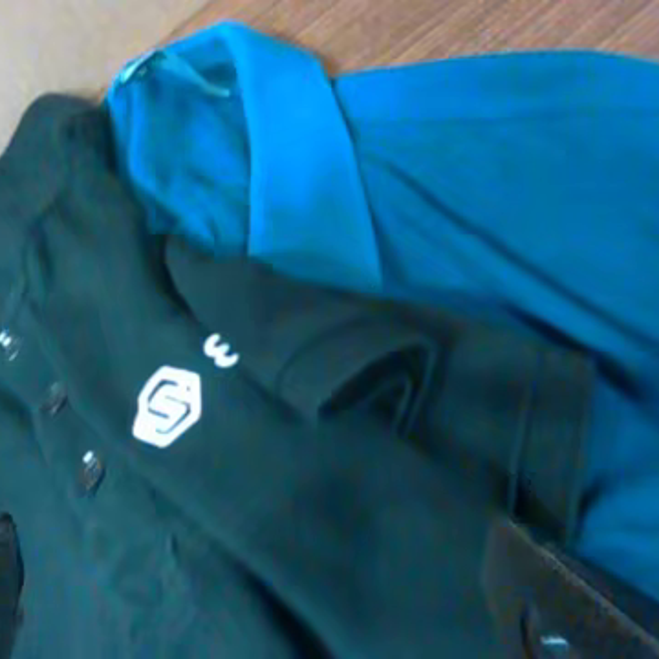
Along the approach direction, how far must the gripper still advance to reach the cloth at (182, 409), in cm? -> 8 centimeters
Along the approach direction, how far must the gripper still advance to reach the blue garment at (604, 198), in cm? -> 13 centimeters
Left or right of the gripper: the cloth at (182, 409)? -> Left
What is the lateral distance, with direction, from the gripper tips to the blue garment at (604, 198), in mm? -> Right 115 millimeters
